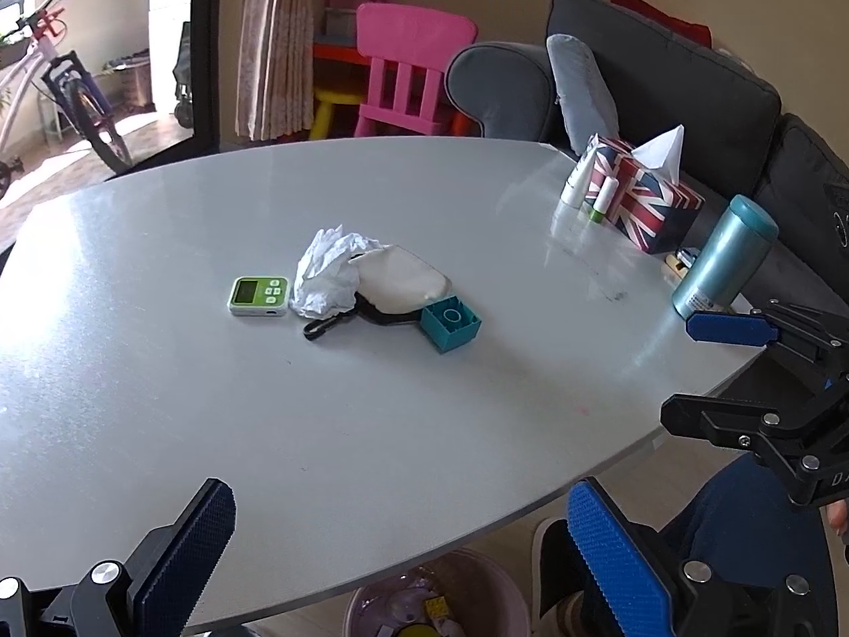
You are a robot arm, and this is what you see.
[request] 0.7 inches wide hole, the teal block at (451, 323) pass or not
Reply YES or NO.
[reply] NO
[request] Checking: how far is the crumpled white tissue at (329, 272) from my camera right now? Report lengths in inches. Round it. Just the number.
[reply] 11
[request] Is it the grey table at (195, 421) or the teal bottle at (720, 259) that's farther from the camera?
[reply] teal bottle
